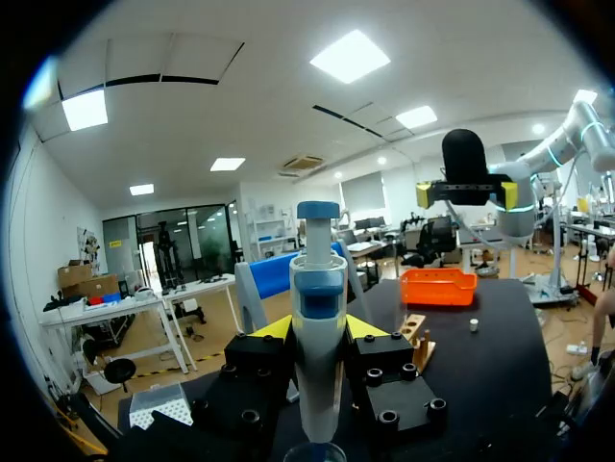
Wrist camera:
**Question:** How far is the point at (302, 364) from me, looking through this camera, in feet?
**Answer:** Around 0.4 feet.

**Question:** How far is the orange bin located at (438, 286) from me, looking through this camera, in feet?
**Answer:** Around 1.9 feet.

**Question:** How far is the pipette located at (319, 337) from me, looking through this camera, in feet?
**Answer:** Around 0.3 feet.

**Question:** How far is the point at (285, 143) from me, looking through this camera, in feet?
**Answer:** Around 10.6 feet.

**Question:** How far is the point at (166, 178) from me, looking through this camera, in feet?
**Answer:** Around 10.6 feet.

**Question:** How far is the point at (404, 348) from me, looking through this camera, in feet?
**Answer:** Around 0.3 feet.

**Question:** how far away is the point at (317, 185) from the camera in this shot
Give it in feet.
**Answer:** Around 20.5 feet.

**Question:** Depth reading at the point at (352, 163), in feet?
**Answer:** Around 15.0 feet.

